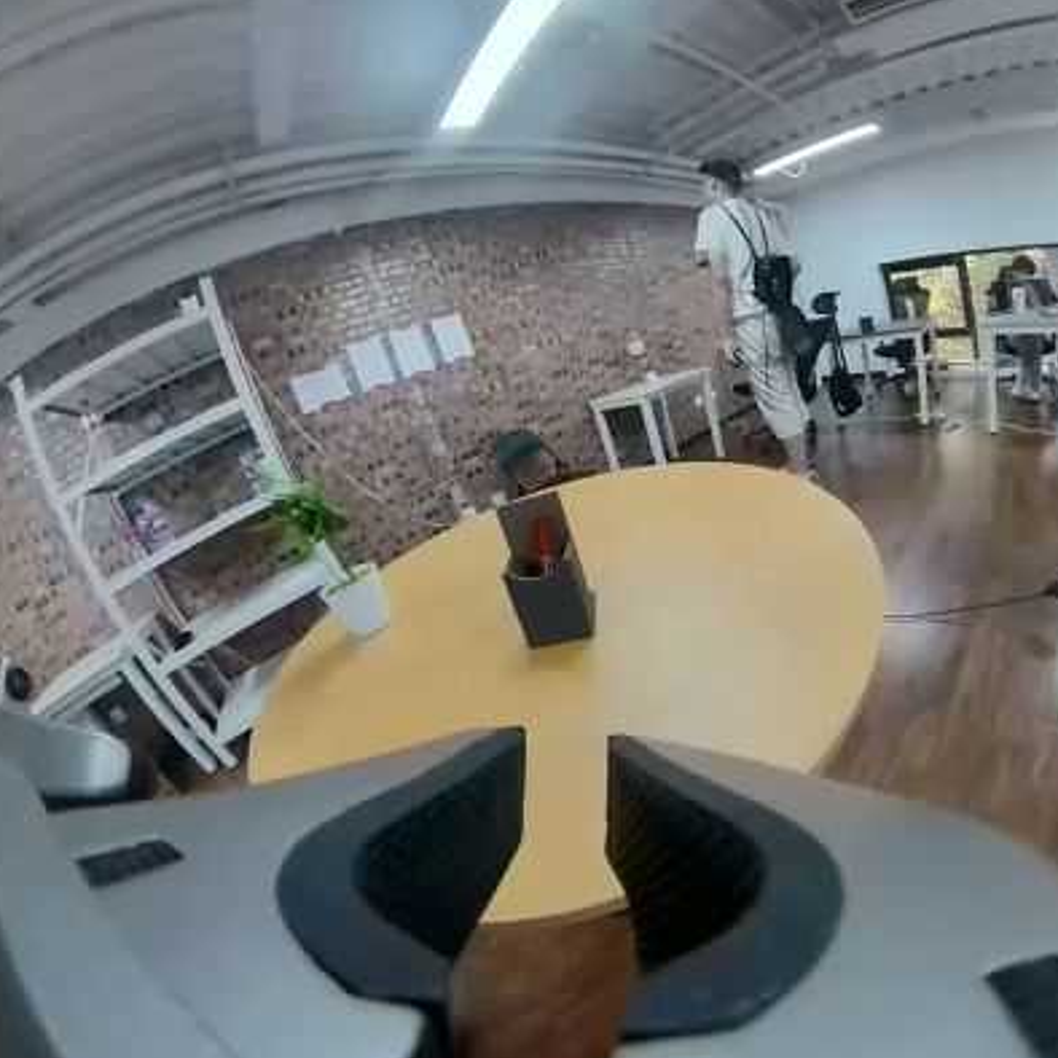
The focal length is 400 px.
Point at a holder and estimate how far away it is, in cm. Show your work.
Pixel: (549, 600)
Endpoints: (506, 585), (577, 561)
Size in the image = sqrt((577 - 506)^2 + (585 - 561)^2) = 75 px
Real size ≈ 8.6 cm
Distance from the camera = focal length * real size / size in the image = 400 * 8.6 / 75 = 45.9 cm
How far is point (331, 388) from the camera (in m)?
2.038
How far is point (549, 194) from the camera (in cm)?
252.2
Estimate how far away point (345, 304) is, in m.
1.983
